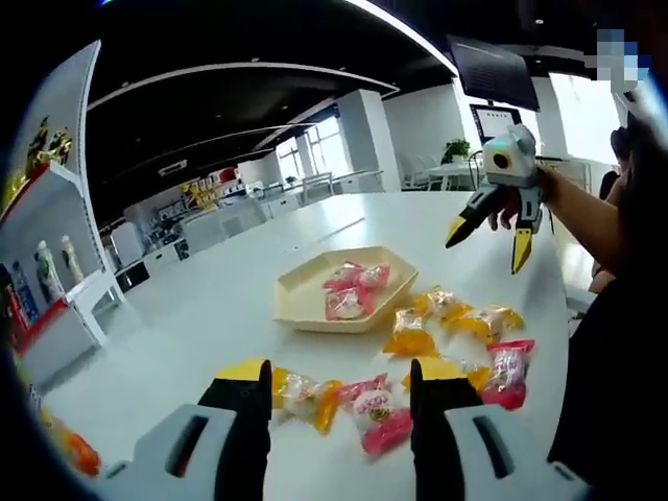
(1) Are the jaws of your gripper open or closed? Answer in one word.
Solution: Open
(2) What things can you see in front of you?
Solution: I can see wrapped snacks in yellow and pink packaging, a shallow cream tray, a white table, shelves with bottles, screens, a green plant and another gripper held by a person.
(3) Tell me if the potted plant at column 456, row 148 is nearer to the camera than 1 meter.
Solution: no
(4) dist the potted plant at column 456, row 148 to the point at column 365, row 136? (in metres) Roughly is fine. Digits only.
Solution: 1.9
(5) Compute the norm of the vector from the surface at column 172, row 242 to the surface at column 399, row 140. (in metres) Roughly is fine. Digits only.
Solution: 4.4
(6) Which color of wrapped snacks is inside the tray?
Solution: The snacks in pink wrappers are inside the tray.
